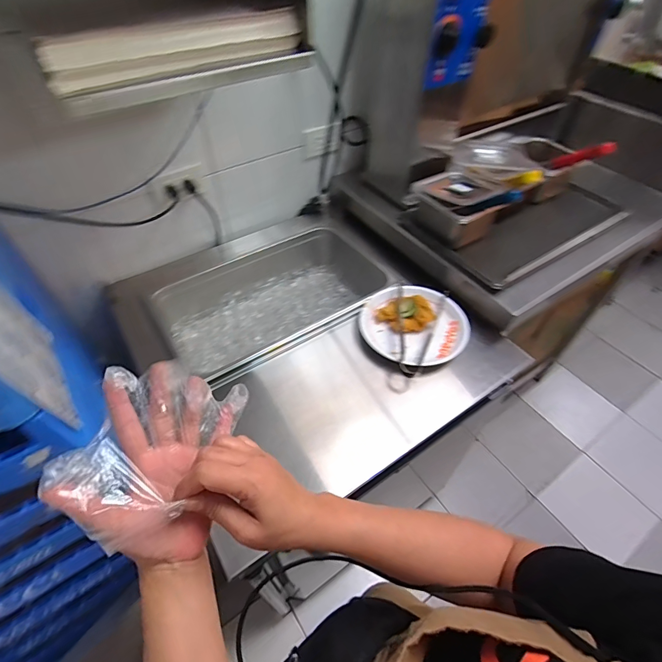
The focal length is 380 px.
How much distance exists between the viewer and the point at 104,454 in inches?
11.71

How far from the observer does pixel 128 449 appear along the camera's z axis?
0.309 m

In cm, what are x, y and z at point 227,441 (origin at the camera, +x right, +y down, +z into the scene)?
(-9.1, 9.8, 33.6)

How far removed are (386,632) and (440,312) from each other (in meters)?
0.588

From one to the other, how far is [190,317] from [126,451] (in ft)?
2.284

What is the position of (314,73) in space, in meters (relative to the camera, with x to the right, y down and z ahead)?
(-0.036, -0.570, 0.846)

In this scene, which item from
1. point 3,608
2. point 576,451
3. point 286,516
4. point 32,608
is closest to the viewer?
point 286,516

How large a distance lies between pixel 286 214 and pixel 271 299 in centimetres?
26.3

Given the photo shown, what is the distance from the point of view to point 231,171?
90.2 cm

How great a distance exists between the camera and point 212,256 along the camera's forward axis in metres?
1.026

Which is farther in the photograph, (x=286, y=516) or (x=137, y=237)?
(x=137, y=237)

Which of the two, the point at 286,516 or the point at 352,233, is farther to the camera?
the point at 352,233

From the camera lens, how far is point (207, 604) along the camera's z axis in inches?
12.67

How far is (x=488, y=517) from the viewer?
131.7 cm

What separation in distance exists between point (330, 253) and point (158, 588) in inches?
34.94

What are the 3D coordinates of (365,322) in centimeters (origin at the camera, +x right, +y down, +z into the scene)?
(7.4, -1.7, 81.1)

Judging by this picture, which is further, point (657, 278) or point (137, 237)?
point (657, 278)

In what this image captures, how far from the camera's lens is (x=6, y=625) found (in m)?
0.732

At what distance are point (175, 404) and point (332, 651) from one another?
0.307 m

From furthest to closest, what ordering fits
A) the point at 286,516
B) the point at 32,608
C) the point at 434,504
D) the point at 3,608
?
1. the point at 434,504
2. the point at 32,608
3. the point at 3,608
4. the point at 286,516

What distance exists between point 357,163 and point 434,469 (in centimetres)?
104.4

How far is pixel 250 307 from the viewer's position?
3.251 ft

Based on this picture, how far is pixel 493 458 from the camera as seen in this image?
140.4cm
